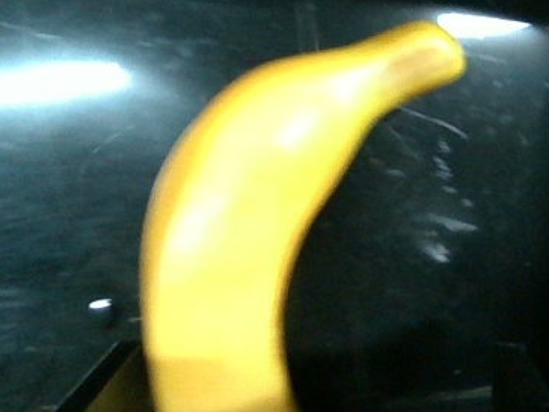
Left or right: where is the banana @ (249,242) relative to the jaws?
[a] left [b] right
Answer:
a
